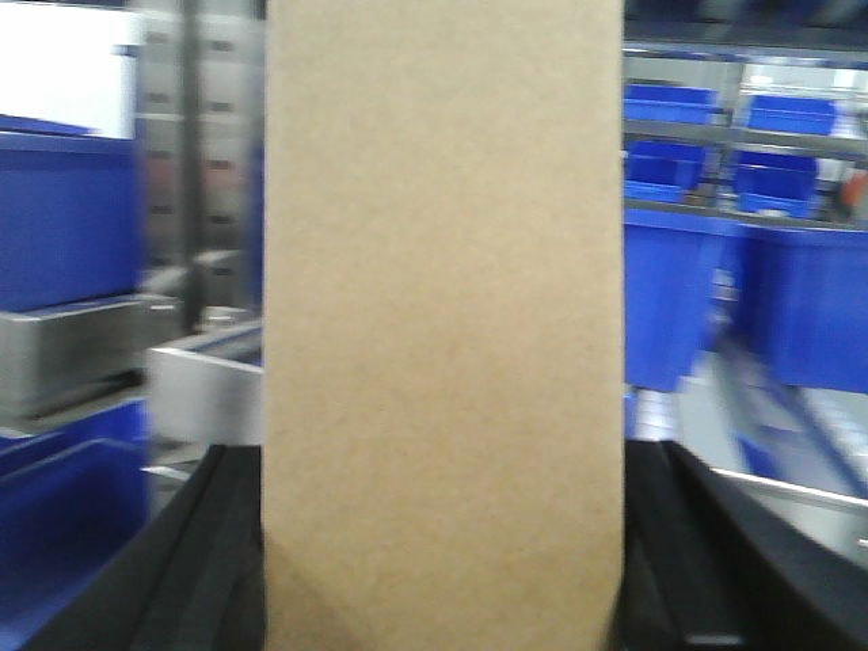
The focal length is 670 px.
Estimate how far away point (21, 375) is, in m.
0.561
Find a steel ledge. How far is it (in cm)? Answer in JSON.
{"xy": [82, 353], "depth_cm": 61.0}
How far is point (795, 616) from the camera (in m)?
0.065
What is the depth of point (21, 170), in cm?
58.6
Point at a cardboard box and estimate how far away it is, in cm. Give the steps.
Pixel: (446, 300)
Endpoints: (266, 325), (621, 325)
Apparent size = 621 - 266 = 355 px
Physical size ≈ 4.7 cm
Depth = focal length * physical size / apparent size = 670 * 4.7 / 355 = 8.9 cm
